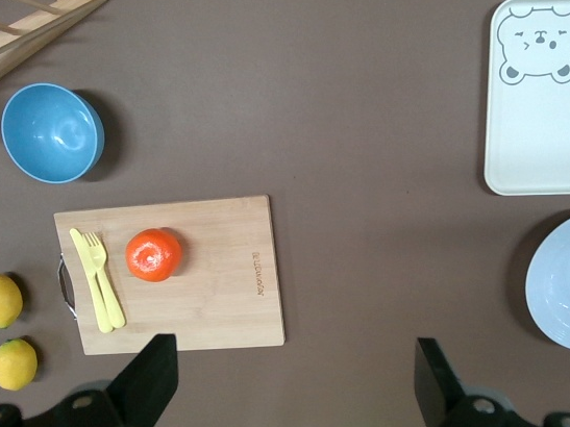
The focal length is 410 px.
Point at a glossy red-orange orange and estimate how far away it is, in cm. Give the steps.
Pixel: (153, 250)
Edge pixels: (126, 255), (181, 255)
Span in the image = 181 - 126 = 55 px
True span ~ 7.3 cm
Distance from the camera = focal length * true span / span in the image = 410 * 7.3 / 55 = 54.4 cm
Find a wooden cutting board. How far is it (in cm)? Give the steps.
Pixel: (220, 302)
Edge pixels: (73, 286), (275, 270)
Span in the image = sqrt((275 - 73)**2 + (286 - 270)**2) = 203 px
True span ~ 32.3 cm
Distance from the camera = focal length * true span / span in the image = 410 * 32.3 / 203 = 65.2 cm
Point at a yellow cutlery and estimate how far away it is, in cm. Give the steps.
Pixel: (104, 323)
Edge pixels: (76, 229), (107, 331)
Span in the image = sqrt((107 - 76)**2 + (331 - 229)**2) = 107 px
True span ~ 16.7 cm
Distance from the camera = focal length * true span / span in the image = 410 * 16.7 / 107 = 64.0 cm
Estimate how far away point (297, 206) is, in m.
0.605
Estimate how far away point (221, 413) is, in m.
0.678
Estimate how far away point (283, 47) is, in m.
0.563
